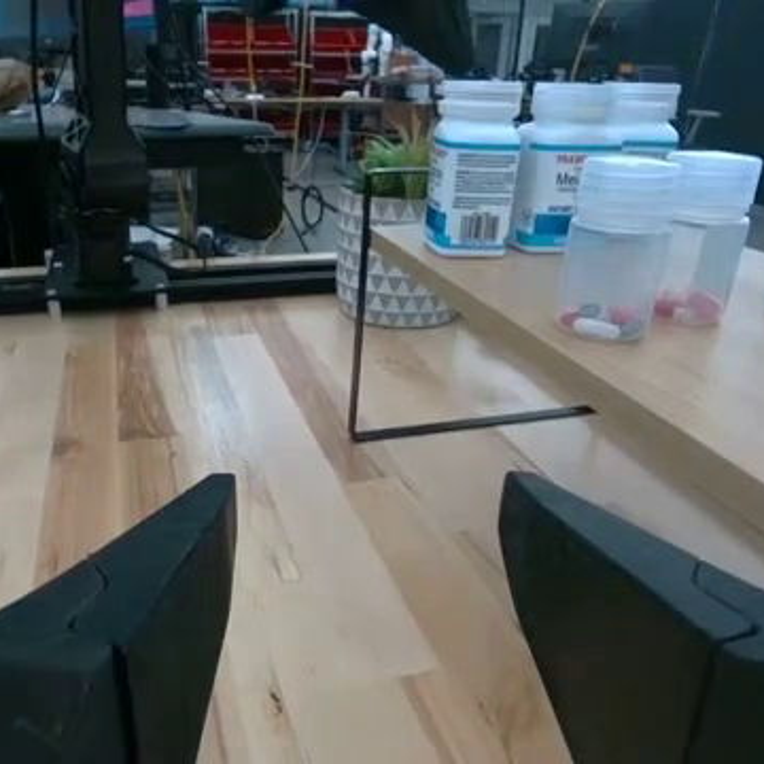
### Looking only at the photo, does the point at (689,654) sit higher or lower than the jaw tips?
Lower.

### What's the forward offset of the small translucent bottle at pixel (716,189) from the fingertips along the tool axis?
16.4 centimeters.

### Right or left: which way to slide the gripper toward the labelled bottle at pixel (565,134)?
Right.

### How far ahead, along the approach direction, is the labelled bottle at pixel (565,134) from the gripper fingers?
29.0 centimeters.

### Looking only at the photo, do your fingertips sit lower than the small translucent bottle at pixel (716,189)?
Yes.

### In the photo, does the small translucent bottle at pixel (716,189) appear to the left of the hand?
No.

